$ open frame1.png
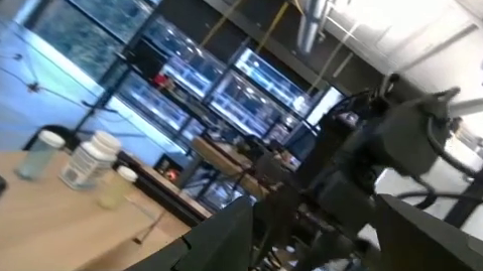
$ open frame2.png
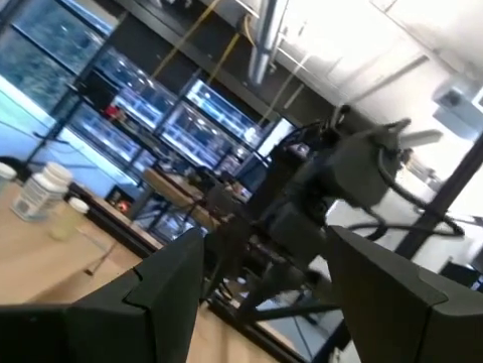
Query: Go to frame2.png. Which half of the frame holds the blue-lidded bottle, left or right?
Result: Left.
